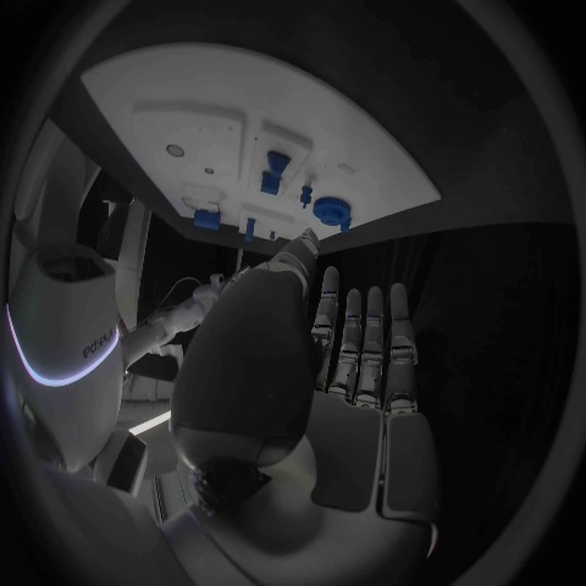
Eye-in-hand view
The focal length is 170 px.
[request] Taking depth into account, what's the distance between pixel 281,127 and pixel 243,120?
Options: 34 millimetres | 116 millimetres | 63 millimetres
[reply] 34 millimetres
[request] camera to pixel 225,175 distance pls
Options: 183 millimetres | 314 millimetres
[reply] 183 millimetres
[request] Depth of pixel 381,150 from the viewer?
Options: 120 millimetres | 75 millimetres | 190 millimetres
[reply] 120 millimetres
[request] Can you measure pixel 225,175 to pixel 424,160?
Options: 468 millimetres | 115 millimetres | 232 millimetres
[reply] 232 millimetres
